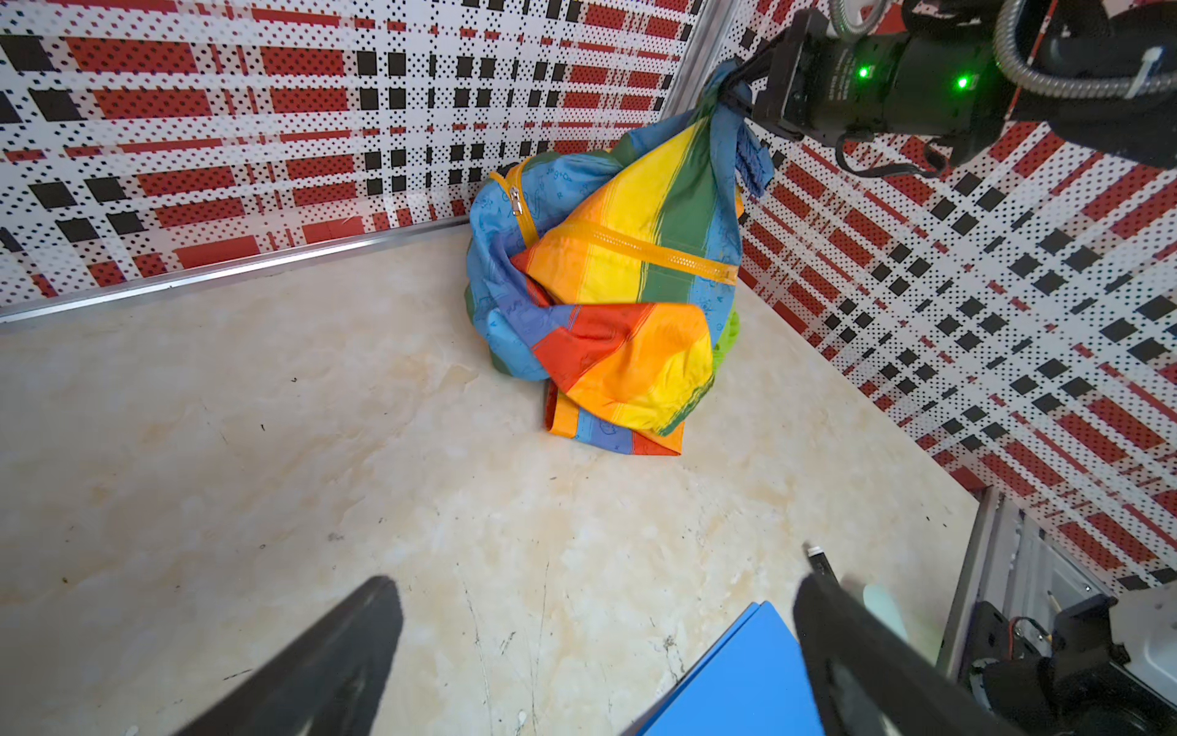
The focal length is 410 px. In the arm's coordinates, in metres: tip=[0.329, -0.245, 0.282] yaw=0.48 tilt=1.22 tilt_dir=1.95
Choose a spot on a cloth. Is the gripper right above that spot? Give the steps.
Cloth: at (607, 251)
Where the gripper would land: (487, 714)
Offset right in the picture ≈ 0.046 m
Offset up in the picture ≈ 0.310 m
Picture right, in the arm's axes = (cos(yaw), sin(yaw)) = (cos(0.48), sin(0.48)) = (0.887, 0.462)
Picture up, in the arm's axes = (-sin(yaw), cos(yaw)) = (-0.462, 0.887)
Move = offset right * picture right + offset up * picture up = 0.046 * (0.887, 0.462) + 0.310 * (-0.462, 0.887) = (-0.102, 0.296) m
Target = tip + move = (0.329, -0.245) + (-0.102, 0.296) = (0.227, 0.051) m
Distance to move = sqrt((-0.102)^2 + 0.296^2) = 0.313 m
Lined up (within 0.02 m)? 0.313 >= 0.02, so no
